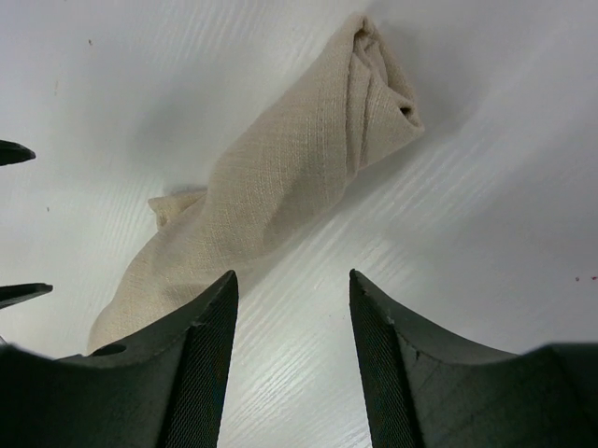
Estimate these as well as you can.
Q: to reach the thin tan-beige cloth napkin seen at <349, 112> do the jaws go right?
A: Yes.
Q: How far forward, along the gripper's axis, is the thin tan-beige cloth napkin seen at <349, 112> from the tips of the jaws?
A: 3 centimetres.
